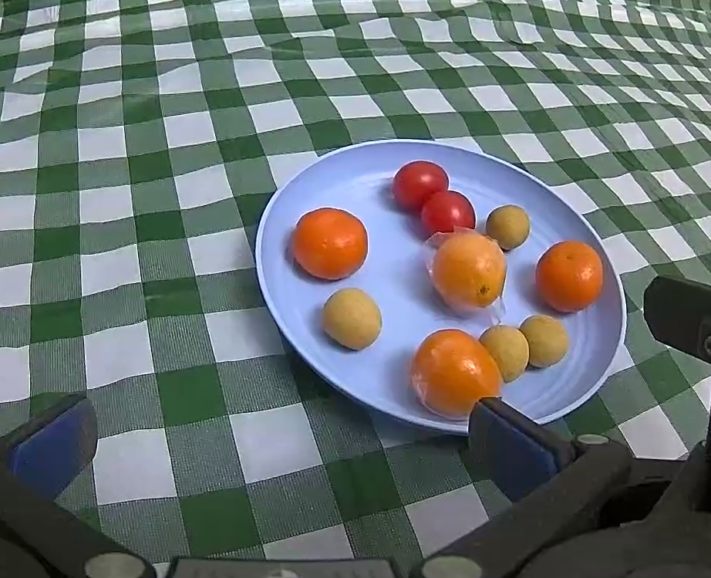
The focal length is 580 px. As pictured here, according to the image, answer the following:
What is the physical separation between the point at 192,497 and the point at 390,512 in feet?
0.27

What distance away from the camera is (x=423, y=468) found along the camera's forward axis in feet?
0.79

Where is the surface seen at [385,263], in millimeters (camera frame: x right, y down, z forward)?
(17, -14, 315)

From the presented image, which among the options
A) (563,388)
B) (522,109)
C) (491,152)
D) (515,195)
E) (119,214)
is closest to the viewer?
(563,388)

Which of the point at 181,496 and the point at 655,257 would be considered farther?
the point at 655,257

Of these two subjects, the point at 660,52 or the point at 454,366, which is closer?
the point at 454,366

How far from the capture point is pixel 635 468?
0.09m

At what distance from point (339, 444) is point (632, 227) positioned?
26.8cm

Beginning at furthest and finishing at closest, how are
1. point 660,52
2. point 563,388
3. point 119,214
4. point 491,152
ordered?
point 660,52, point 491,152, point 119,214, point 563,388

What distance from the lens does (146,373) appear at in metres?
0.25

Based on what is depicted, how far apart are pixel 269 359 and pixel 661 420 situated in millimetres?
209

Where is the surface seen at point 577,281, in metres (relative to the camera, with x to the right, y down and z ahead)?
(0.119, -0.003, 0.291)

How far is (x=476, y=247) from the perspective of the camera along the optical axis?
0.935ft

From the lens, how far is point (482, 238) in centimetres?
29.0

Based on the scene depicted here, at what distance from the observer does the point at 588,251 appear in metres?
0.30

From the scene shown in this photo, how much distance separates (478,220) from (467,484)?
16.7cm

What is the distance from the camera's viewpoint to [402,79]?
1.460 feet

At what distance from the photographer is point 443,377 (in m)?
0.24

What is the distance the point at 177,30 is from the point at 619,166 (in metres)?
0.40

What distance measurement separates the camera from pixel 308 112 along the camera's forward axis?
15.58 inches

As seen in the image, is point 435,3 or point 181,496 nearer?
point 181,496

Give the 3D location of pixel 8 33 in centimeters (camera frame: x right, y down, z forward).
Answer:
(-32.3, -24.2, 43.2)

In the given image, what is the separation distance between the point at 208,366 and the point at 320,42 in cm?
32.4
